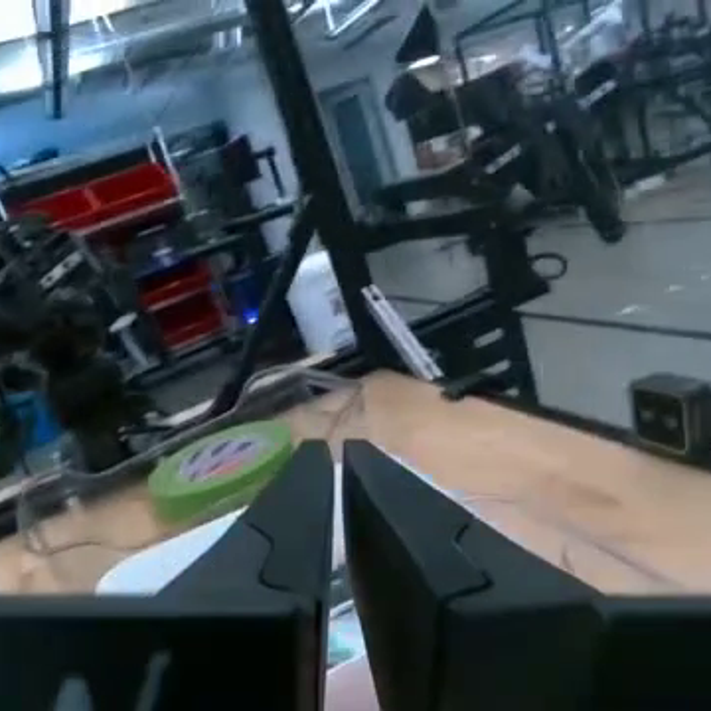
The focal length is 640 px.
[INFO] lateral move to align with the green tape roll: 6 centimeters left.
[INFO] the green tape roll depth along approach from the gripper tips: 35 centimeters.
